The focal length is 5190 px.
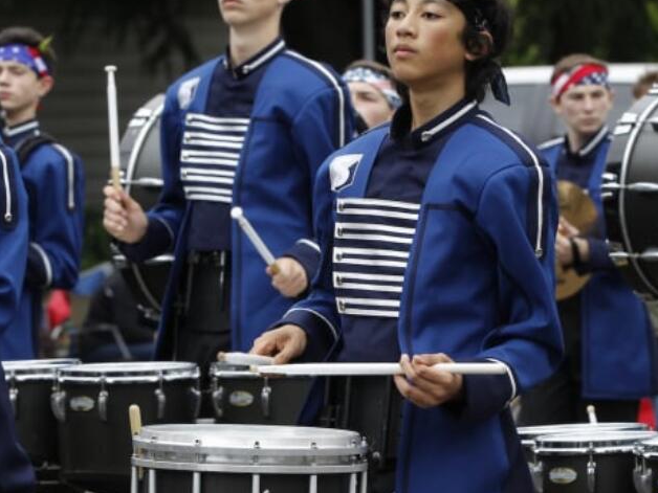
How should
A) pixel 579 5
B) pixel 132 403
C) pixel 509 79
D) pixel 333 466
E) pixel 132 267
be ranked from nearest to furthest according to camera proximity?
pixel 333 466 < pixel 132 403 < pixel 132 267 < pixel 509 79 < pixel 579 5

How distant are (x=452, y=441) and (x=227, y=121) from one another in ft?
15.6

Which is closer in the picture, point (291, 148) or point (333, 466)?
point (333, 466)

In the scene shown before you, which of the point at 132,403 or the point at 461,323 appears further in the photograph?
the point at 132,403

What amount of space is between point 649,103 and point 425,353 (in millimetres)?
7528

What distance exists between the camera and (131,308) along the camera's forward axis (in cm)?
2993

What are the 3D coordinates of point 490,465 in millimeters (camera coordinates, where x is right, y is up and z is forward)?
(346, -468, 11083)

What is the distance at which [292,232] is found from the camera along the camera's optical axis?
50.9ft

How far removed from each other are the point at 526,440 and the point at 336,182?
2.24 meters

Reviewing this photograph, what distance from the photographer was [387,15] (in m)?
11.9

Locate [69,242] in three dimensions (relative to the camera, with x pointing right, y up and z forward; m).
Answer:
(-0.91, 0.01, 18.31)

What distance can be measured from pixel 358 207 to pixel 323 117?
4.03 m

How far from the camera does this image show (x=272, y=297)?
50.2 feet

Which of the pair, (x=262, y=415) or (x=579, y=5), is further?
(x=579, y=5)

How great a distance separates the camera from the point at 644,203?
17993 millimetres

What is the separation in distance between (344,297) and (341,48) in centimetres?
2548

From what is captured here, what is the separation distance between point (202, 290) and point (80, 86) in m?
30.6

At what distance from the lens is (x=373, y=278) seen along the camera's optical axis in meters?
11.5

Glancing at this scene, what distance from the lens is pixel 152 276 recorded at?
17424mm

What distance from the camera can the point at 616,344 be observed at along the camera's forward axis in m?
19.8

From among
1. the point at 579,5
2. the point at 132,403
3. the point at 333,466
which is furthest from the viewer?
the point at 579,5

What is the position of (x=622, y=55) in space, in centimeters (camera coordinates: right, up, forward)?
(212, 138, 3739)

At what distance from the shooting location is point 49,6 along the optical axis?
120 ft
